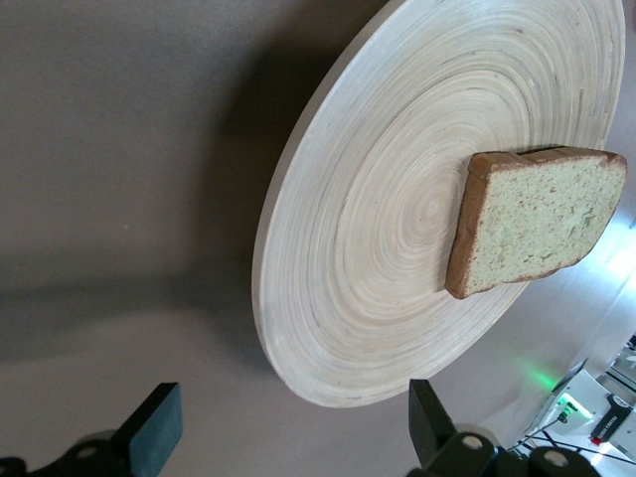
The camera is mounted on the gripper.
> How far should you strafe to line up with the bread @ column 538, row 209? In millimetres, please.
right: 173 mm
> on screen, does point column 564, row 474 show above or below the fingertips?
below
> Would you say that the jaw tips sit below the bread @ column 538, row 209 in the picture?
yes
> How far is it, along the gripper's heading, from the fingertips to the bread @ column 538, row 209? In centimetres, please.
approx. 13.0 cm
